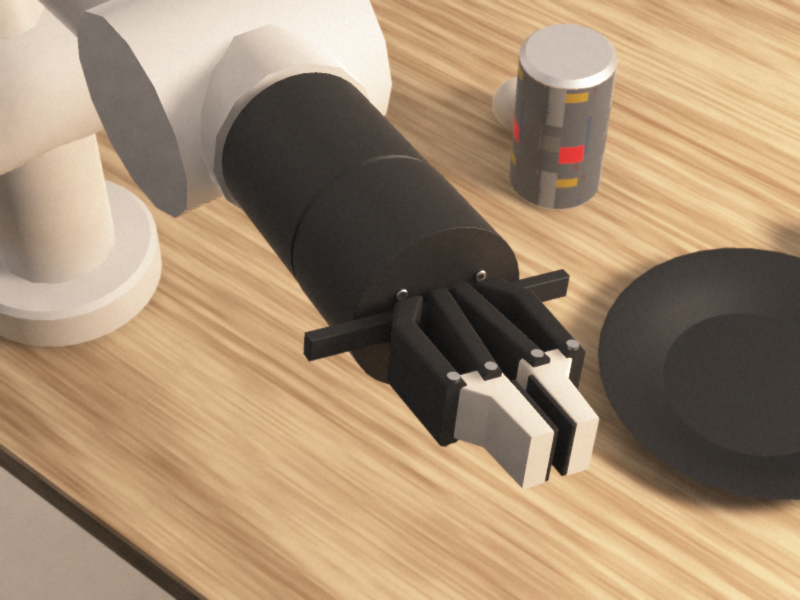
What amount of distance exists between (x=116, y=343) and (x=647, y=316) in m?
0.353

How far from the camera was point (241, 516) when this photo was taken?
925 millimetres

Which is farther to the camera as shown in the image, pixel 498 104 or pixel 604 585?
pixel 498 104

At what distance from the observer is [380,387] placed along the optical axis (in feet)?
3.247

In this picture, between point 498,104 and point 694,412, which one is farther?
point 498,104

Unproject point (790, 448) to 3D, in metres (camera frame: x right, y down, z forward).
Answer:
(0.244, 0.093, 0.954)

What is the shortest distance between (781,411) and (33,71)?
50.5cm

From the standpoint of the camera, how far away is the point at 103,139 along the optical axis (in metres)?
1.143

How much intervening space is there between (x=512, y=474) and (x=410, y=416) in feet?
1.478

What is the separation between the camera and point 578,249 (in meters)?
1.070

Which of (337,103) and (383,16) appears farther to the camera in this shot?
(383,16)

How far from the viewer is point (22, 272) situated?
0.999 meters

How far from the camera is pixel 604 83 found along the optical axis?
1012mm

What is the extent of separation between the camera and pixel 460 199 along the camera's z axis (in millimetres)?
589

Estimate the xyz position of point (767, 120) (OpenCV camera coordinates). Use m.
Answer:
(0.279, -0.136, 1.159)

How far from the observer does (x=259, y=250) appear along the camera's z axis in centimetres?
106.9

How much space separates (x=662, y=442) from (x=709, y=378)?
7.3 cm
